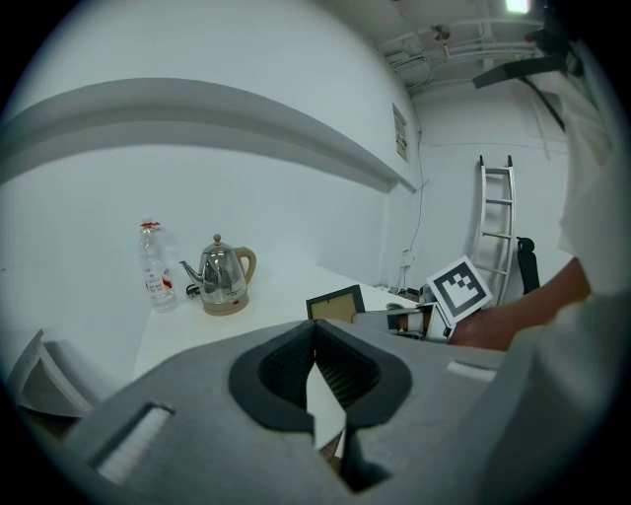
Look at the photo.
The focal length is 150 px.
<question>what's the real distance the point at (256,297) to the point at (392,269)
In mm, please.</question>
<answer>1260 millimetres</answer>
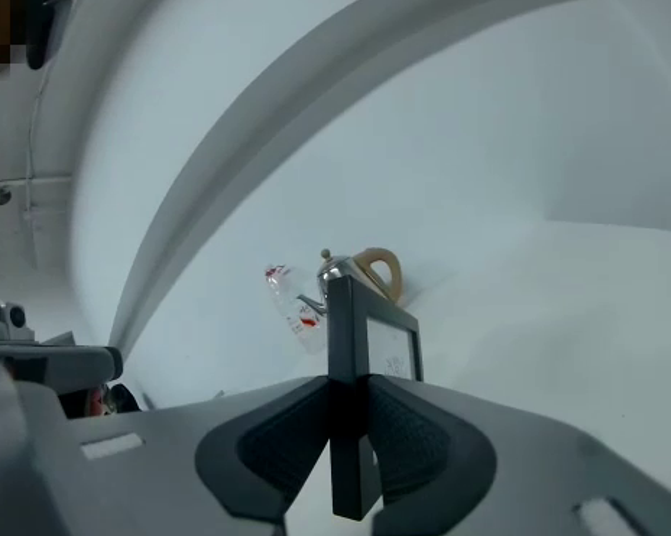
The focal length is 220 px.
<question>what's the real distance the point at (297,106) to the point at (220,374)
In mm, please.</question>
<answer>1306 millimetres</answer>
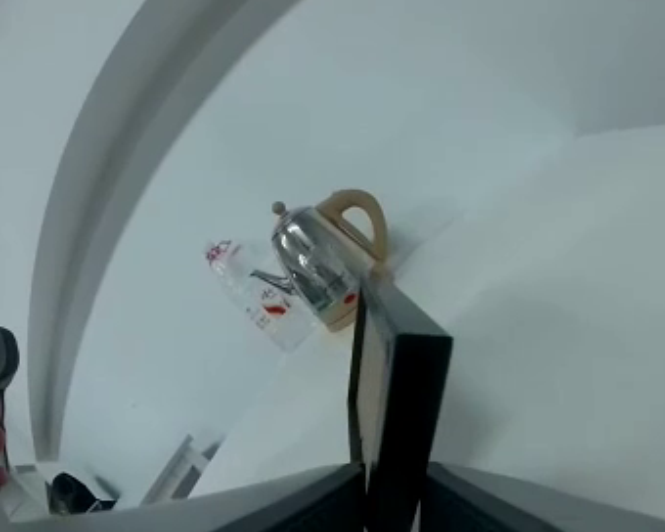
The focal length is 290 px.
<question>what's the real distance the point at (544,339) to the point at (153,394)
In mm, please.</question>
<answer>1377 millimetres</answer>
